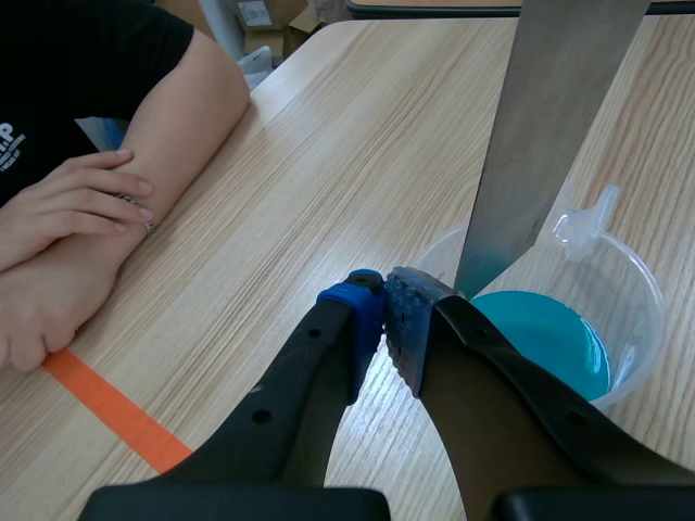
Estimate the camera's range to the spot at column 608, row 179. Roughly is fine.
297 mm.
Estimate the camera's range to the spot at column 161, row 259. Roughly is fine.
367 mm.
Estimate the camera's range to the spot at column 342, row 179. Roughly is fine.
371 mm.
Estimate the camera's range to the spot at column 187, row 494. Roughly is fine.
45 mm.
Estimate the camera's range to the spot at column 426, row 283. Roughly is fine.
110 mm.
Estimate the camera's range to the spot at column 668, row 416. Roughly is fine.
200 mm.
Please determine how far apart the spot at column 426, row 283 and the spot at column 342, row 179 are. Roughly is fine.
275 mm.
